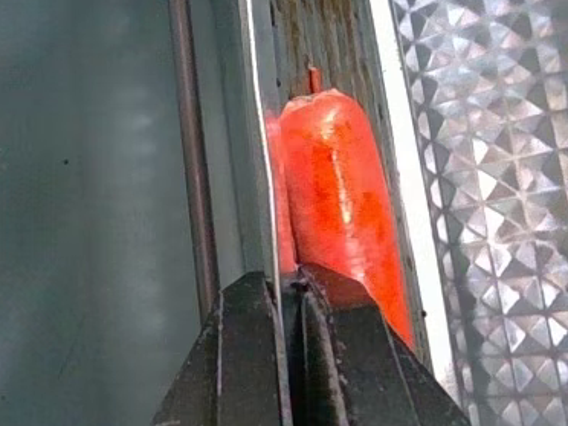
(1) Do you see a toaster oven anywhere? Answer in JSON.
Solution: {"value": false}
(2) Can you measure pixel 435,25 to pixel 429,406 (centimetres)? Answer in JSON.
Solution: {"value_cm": 23.7}
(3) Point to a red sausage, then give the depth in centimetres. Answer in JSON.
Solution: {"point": [338, 176], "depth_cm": 11.3}
